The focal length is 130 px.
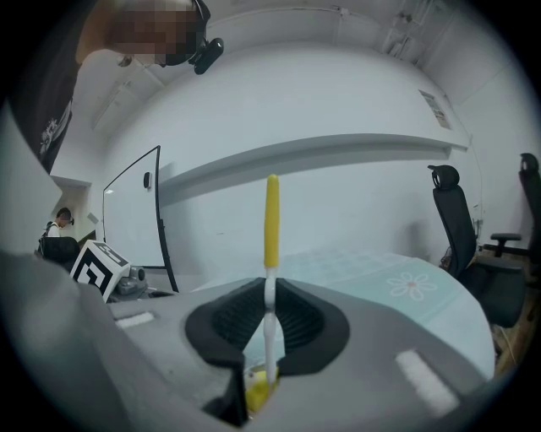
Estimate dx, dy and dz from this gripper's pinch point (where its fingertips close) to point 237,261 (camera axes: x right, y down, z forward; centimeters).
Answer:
(-26.1, 33.2, 85.8)

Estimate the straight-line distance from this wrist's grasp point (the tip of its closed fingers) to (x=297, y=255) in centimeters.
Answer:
80.4

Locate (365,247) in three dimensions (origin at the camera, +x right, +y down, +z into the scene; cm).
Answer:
(72.8, 26.1, 83.5)

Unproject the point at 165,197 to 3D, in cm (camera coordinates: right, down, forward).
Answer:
(-108.4, -16.6, 107.1)

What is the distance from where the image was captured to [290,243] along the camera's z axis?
0.914 m

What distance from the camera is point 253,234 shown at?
95.2 cm

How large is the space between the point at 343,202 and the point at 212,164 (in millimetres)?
1020

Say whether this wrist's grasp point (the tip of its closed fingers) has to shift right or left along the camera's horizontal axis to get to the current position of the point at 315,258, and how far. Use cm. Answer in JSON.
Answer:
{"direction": "right", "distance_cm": 27.2}

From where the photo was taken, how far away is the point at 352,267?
19.53 inches

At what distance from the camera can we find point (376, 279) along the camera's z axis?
13.75 inches

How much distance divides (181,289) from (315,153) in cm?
182.5

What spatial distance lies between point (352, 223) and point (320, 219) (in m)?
0.247

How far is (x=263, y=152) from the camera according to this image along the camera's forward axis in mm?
855

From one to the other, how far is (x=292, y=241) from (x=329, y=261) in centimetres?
33.1

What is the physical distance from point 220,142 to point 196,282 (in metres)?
1.242

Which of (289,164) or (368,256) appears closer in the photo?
(368,256)

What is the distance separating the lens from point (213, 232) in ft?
3.266

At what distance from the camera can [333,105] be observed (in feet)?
2.413

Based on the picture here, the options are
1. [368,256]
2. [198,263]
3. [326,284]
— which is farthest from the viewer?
[198,263]

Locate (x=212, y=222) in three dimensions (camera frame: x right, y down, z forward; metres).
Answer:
(-0.489, 0.069, 0.998)

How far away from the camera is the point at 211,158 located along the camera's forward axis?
826mm

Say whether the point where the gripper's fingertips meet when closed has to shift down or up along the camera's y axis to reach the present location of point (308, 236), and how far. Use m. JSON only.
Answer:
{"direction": "down", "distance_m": 0.113}

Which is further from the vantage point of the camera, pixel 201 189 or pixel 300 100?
pixel 201 189

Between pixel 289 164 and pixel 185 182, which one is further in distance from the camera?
pixel 185 182

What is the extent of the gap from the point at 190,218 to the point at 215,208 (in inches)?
10.84

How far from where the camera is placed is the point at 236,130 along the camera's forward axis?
2.669ft

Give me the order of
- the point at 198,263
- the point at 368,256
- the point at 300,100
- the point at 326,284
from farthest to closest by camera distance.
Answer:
the point at 198,263 → the point at 300,100 → the point at 368,256 → the point at 326,284
